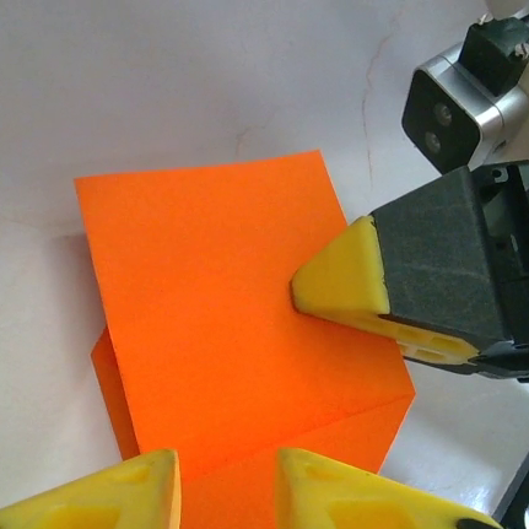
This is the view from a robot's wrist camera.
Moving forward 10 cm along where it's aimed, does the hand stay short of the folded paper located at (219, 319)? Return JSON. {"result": false}
